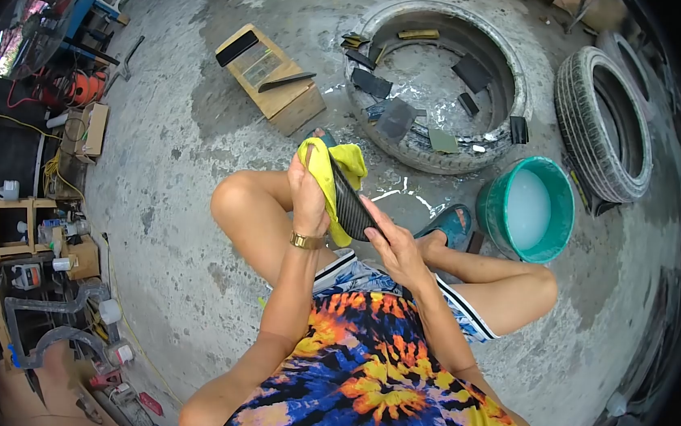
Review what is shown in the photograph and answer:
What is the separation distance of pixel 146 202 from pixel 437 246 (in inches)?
48.84

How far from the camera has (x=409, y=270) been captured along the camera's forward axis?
0.346m

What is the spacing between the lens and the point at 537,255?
52.3cm

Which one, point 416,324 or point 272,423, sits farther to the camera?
point 416,324

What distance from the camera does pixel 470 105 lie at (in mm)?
732

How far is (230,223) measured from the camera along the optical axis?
0.393m

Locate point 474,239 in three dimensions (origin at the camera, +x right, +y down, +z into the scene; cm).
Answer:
(44.3, 8.6, 73.4)

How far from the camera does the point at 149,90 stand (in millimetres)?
920

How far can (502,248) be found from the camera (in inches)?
23.59

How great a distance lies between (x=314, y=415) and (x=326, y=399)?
0.087 ft

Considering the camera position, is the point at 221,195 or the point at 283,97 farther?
the point at 283,97

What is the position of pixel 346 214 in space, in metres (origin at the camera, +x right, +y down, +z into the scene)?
(0.008, 0.002, 0.371)

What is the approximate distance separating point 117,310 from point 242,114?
4.453ft

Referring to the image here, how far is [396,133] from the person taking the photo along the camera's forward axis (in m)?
0.569

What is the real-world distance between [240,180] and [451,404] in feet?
1.529

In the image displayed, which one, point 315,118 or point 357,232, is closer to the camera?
point 357,232

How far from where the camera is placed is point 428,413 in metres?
0.179

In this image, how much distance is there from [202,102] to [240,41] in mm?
363

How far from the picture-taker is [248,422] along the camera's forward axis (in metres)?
0.156

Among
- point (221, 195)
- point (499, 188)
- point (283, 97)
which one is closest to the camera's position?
point (221, 195)

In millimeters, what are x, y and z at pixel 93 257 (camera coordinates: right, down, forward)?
(-1557, 284, 968)

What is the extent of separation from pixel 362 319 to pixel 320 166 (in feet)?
0.865

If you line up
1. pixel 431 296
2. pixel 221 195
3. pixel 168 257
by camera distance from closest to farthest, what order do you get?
pixel 431 296 → pixel 221 195 → pixel 168 257
